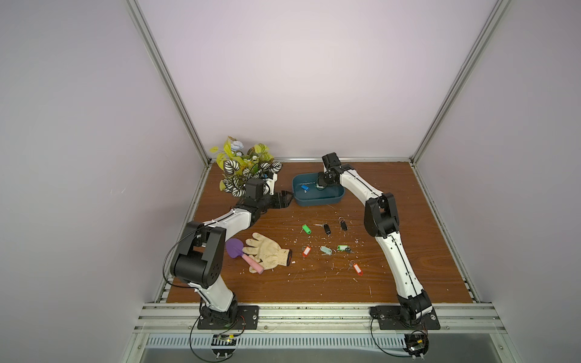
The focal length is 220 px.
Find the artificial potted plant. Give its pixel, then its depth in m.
(238, 164), 0.867 m
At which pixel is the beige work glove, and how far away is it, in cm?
(265, 252), 89.8 cm
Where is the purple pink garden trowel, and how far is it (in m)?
(235, 246), 0.902 m
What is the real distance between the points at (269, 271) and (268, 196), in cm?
29.7
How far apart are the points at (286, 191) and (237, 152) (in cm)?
30.0
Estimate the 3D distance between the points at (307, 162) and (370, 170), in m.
0.345
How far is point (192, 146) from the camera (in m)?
1.154
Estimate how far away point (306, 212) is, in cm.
102.4
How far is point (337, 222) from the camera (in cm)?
98.8
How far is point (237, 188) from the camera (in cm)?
83.7
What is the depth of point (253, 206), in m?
0.756
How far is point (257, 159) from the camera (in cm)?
96.2
